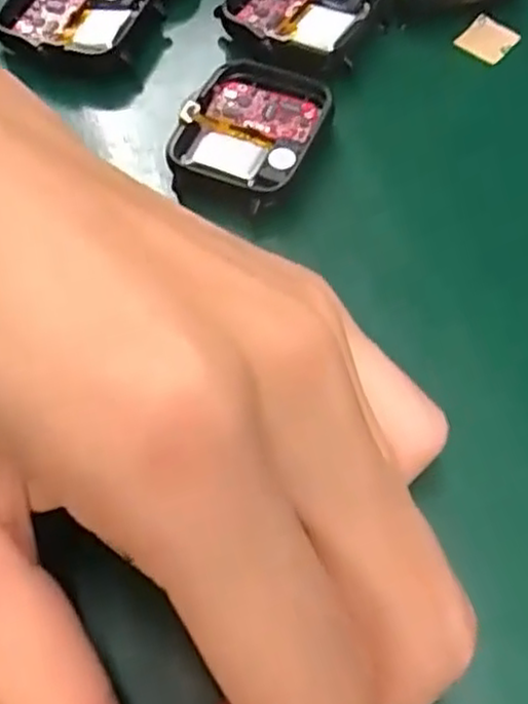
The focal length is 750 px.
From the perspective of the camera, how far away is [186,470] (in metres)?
0.093

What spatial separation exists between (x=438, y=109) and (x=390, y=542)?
0.151m

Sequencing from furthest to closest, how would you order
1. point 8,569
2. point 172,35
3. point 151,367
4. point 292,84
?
point 172,35
point 292,84
point 8,569
point 151,367

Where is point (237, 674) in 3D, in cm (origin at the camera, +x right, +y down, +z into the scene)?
(-0.3, 4.3, 10.3)

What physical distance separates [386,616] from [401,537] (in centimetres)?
1.2

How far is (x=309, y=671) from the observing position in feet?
0.334

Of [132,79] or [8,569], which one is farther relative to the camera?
[132,79]

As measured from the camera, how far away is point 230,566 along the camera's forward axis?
0.098 meters

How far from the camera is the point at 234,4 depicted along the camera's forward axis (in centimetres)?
22.5

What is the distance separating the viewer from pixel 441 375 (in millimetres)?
248

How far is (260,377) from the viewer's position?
104 mm

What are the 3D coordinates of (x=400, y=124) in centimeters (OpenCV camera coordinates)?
(4.1, -6.8, 22.1)

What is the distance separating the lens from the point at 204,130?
0.205m

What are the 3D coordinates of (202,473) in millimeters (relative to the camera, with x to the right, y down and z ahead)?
(-7, 15, 93)

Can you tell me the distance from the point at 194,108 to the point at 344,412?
0.122 metres

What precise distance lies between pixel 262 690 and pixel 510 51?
0.657ft

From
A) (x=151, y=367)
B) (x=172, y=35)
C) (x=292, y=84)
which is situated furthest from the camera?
(x=172, y=35)

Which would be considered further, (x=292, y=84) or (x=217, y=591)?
(x=292, y=84)

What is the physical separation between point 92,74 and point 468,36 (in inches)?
4.55

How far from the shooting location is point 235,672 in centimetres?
10.3

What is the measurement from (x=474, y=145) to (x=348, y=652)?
0.173 meters

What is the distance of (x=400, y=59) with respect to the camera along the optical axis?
22.2 cm

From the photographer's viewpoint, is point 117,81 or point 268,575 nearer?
point 268,575
